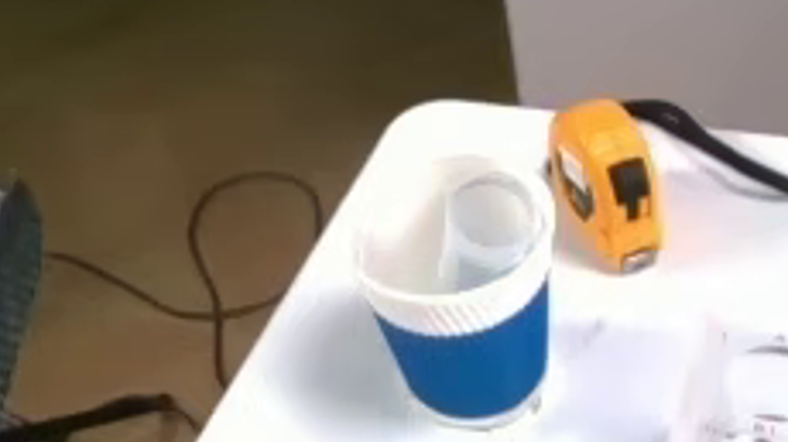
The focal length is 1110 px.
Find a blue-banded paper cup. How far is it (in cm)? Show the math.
Pixel: (457, 227)
Opposite edges: (455, 159), (455, 423)
Span in pixels = 423 - 159 = 264 px
True span ~ 10.3 cm
Depth = focal length * true span / span in pixels = 1110 * 10.3 / 264 = 43.3 cm
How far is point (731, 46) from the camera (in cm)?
126.1
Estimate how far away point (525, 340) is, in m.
0.410
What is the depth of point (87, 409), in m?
1.429
